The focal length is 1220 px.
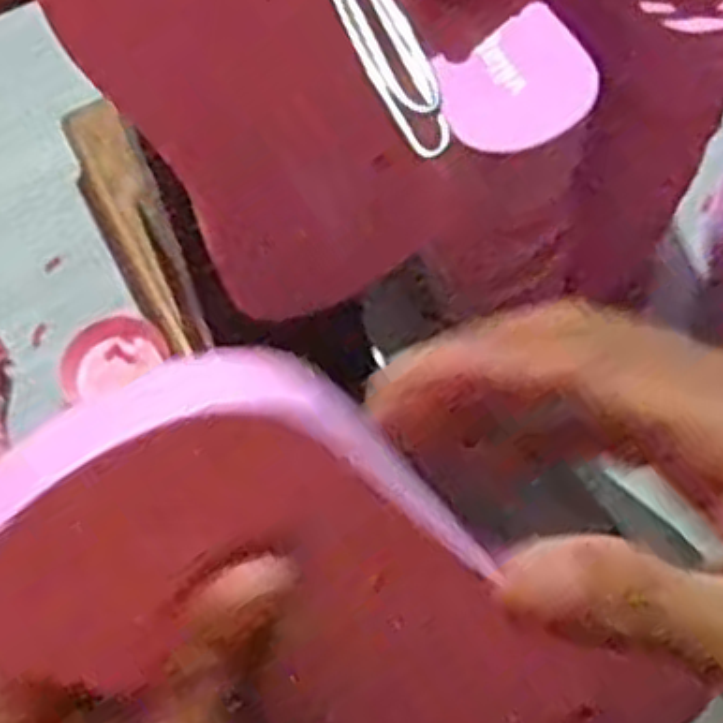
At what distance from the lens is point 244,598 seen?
0.718ft

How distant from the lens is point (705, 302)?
83.7cm

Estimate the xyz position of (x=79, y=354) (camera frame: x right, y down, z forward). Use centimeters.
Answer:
(-18.4, -0.5, 80.4)

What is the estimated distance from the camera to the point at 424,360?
0.785 feet

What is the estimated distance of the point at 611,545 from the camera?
0.734ft

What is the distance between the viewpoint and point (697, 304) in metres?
0.837

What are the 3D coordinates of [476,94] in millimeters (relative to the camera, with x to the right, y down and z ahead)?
(52, -120, 541)

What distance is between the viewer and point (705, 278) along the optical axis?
821 millimetres

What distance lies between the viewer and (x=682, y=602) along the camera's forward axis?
0.731 feet

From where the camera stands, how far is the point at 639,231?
82.8 centimetres

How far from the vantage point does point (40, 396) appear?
2.602 ft
